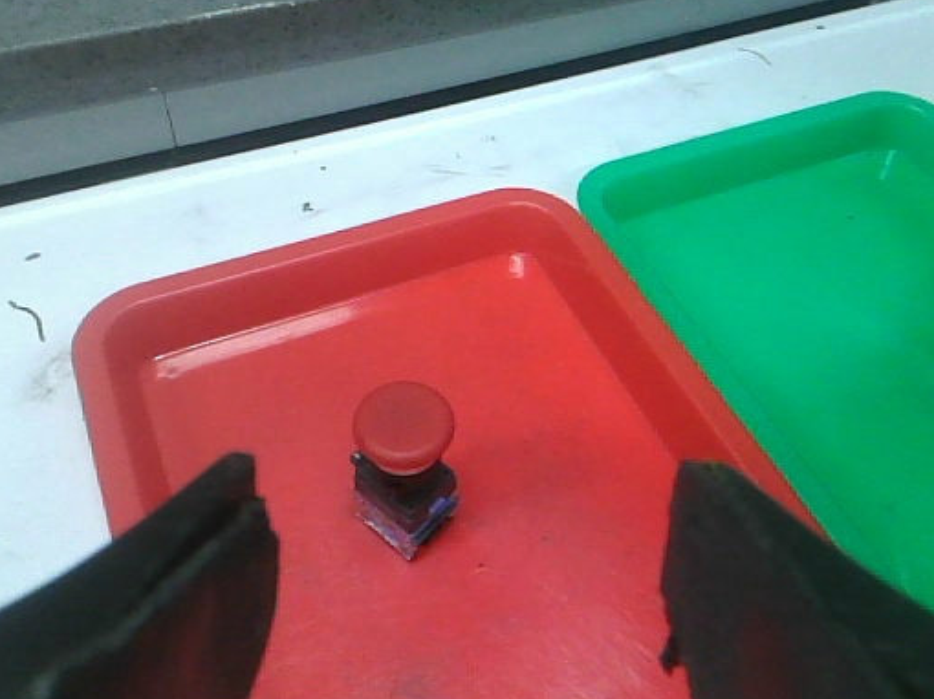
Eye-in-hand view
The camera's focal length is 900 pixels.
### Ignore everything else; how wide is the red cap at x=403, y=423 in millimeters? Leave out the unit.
36

